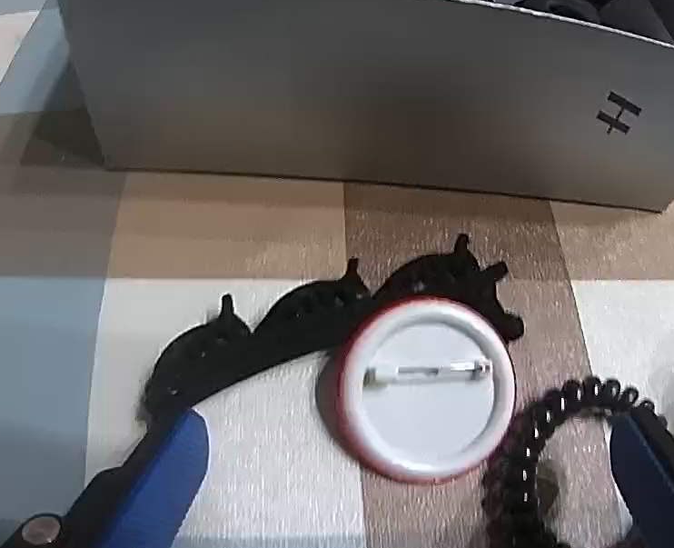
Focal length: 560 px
1. Any idea how far the red-rimmed pin badge located at (x=426, y=401) is from the grey open box located at (x=408, y=83), in centimetres? No need to be exact.
7
2. dist the spot at pixel (x=131, y=201) to the spot at pixel (x=490, y=301), in centimetres? No need to be exact.
10
3. i need the depth for the grey open box located at (x=408, y=83)
In centimetres, please. No need to be exact.
13
4. Camera-to-red-rimmed pin badge located at (x=426, y=401) range, in centimetres? No need to be exact.
12
5. Tell me how far into the scene the spot at pixel (x=658, y=188) sits, measured from the camera. In centimetres, please. No need to be exact.
15
6. How far does the spot at pixel (x=397, y=505) lie from the point of view of this shot, in centimetres? No need to be exact.
12
7. Quick one: depth of the spot at pixel (x=131, y=201), in centimetres? No need to be exact.
15
8. please estimate depth for the spot at pixel (x=441, y=366)
In centimetres, please. No need to be exact.
12
